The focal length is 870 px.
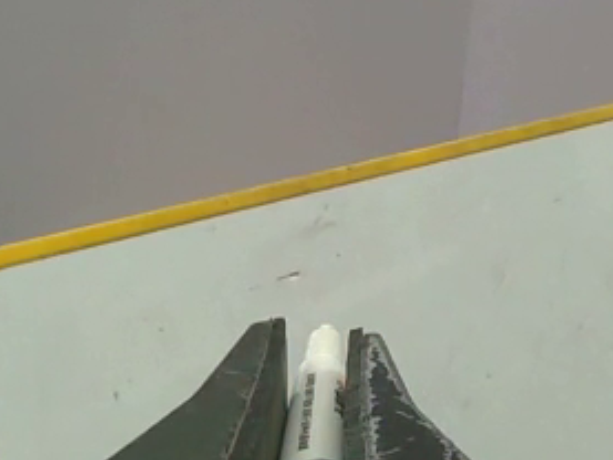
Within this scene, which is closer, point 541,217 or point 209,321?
point 209,321

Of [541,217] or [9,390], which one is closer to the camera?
[9,390]

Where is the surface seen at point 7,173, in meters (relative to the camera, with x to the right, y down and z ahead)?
(-0.234, -0.045, 0.694)

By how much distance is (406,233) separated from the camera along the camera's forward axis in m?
0.272

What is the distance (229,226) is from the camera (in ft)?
0.839

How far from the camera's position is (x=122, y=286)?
24.1cm

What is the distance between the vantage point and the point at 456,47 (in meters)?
0.962

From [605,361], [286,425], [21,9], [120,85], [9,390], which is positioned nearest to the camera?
[286,425]

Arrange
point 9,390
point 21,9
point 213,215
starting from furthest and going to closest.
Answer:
point 21,9 → point 213,215 → point 9,390

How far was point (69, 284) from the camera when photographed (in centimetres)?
23.8

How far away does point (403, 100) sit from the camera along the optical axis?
94.2 cm

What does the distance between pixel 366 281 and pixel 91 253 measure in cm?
8.1

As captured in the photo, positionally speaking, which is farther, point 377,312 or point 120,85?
point 120,85

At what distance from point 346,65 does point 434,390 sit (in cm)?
64.7

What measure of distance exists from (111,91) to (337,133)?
261mm

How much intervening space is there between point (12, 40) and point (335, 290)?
1.589ft

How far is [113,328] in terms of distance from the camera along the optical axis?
23.8 centimetres

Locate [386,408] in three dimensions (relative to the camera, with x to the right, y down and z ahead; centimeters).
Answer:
(1.0, 2.2, 10.6)

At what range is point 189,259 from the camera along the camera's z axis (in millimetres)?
249

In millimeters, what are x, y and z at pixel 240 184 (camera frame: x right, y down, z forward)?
(-63, -44, 844)

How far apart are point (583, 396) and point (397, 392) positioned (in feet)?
0.596

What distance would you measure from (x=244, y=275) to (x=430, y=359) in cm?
6.3

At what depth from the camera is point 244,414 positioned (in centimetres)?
10.4
